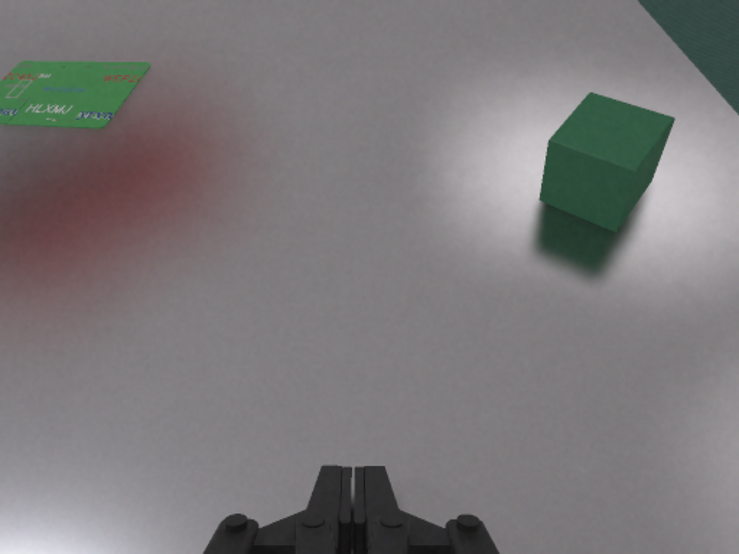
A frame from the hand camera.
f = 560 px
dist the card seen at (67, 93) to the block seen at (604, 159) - 266 mm
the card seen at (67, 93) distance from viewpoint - 291 mm
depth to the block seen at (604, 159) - 173 mm
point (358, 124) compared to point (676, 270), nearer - point (676, 270)
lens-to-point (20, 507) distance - 161 mm
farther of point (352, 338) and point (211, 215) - point (211, 215)
